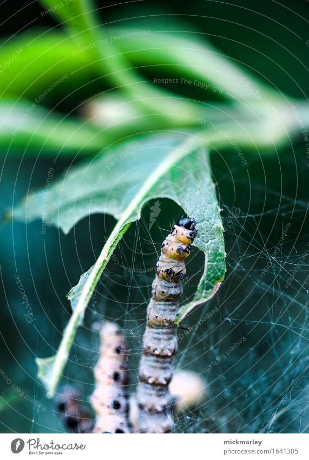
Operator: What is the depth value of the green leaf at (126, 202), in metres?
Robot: around 0.05 m
